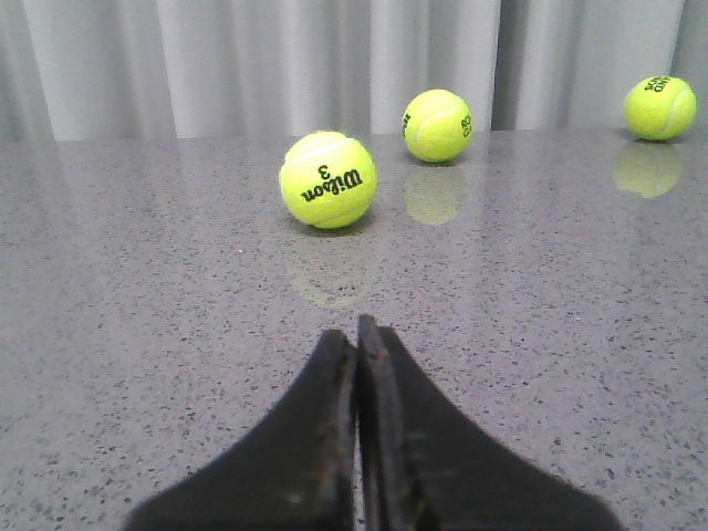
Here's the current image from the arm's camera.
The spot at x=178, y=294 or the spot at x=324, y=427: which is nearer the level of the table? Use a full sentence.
The one that's lower is the spot at x=178, y=294.
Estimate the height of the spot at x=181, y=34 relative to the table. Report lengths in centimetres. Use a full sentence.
The spot at x=181, y=34 is 11.9 centimeters above the table.
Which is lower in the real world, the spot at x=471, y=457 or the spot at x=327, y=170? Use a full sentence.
The one that's lower is the spot at x=327, y=170.
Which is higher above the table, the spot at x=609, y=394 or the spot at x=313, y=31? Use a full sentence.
The one that's higher is the spot at x=313, y=31.
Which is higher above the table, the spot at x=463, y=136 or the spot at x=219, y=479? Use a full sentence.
The one that's higher is the spot at x=219, y=479.
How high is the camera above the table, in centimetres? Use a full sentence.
The camera is 15.6 centimeters above the table.
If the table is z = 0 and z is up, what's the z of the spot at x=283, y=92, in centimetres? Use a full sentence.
Relative to the table, the height of the spot at x=283, y=92 is 5.1 centimeters.
